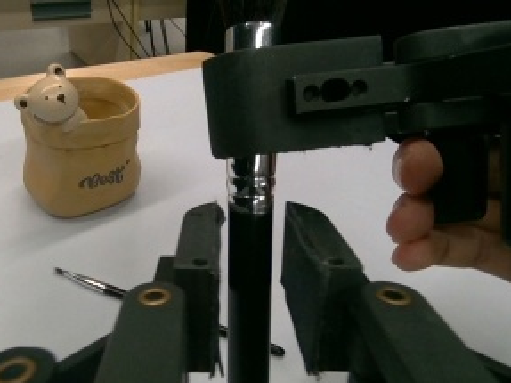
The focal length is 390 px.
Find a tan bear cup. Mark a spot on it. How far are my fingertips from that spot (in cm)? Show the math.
Where the fingertips would meet: pixel (245, 239), depth ≈ 11.4 cm
Tan bear cup: pixel (82, 166), depth ≈ 25.6 cm
Forward = object depth − fingertip depth = 25.6 − 11.4 = 14.2 cm
Right of the fingertips ≈ -9.6 cm
Down from the fingertips ≈ -3.9 cm
Straight-line distance = √(forward² + right² + down²) = √(14.2² + (-9.6)² + (-3.9)²) = 17.6 cm
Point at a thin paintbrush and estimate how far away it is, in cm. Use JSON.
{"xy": [93, 284], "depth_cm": 24.2}
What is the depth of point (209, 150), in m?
0.379
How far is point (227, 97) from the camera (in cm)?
7.7
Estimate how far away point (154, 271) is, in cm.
25.9
